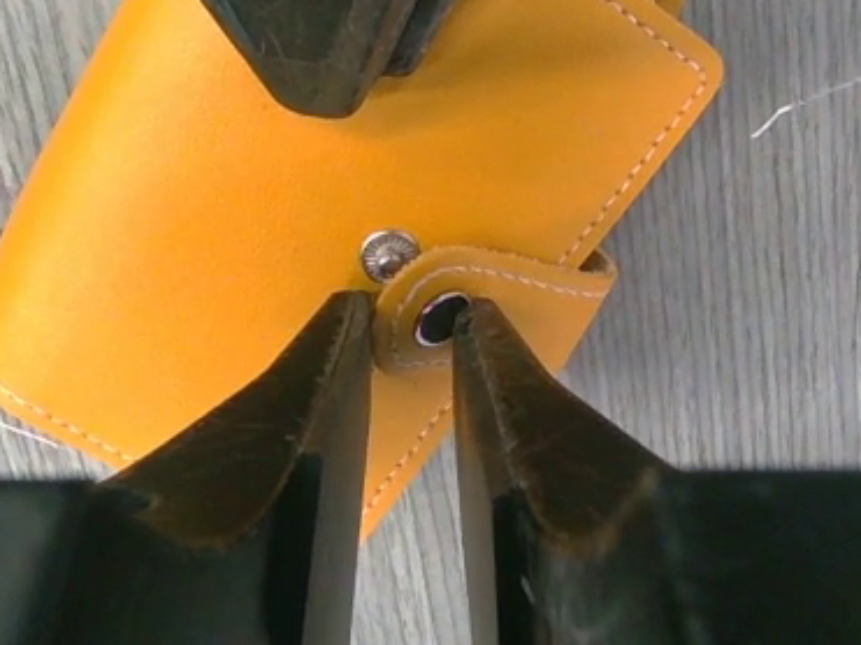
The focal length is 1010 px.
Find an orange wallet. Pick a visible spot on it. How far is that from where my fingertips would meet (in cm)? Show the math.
Where the fingertips would meet: pixel (405, 318), depth ~ 14.9 cm
Orange wallet: pixel (203, 207), depth ~ 14.3 cm
Forward = object depth - fingertip depth = 14.3 - 14.9 = -0.6 cm
Right of the fingertips ~ -2.9 cm
Down from the fingertips ~ -1.6 cm
Straight-line distance = sqrt(forward**2 + right**2 + down**2) = sqrt((-0.6)**2 + (-2.9)**2 + (-1.6)**2) = 3.4 cm
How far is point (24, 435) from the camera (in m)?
0.176
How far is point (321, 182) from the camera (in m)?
0.142
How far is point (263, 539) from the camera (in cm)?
6.1
